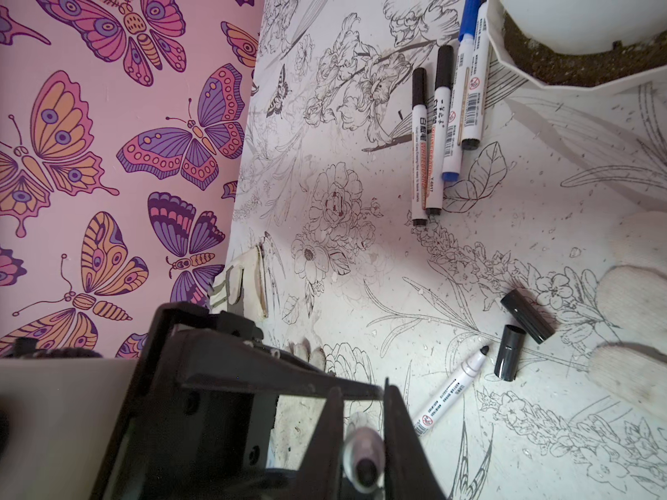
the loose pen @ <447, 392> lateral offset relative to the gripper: Right by 0.070 meters.
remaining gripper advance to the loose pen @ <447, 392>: 0.086 meters.
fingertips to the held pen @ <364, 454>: 0.018 meters.
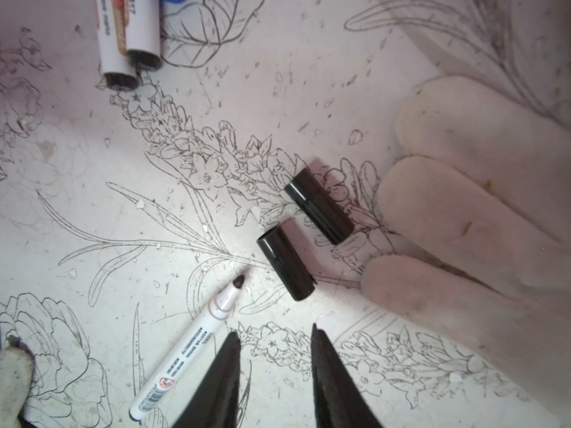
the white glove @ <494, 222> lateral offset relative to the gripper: Right by 0.087 meters.
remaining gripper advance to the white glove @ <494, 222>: 0.019 meters.
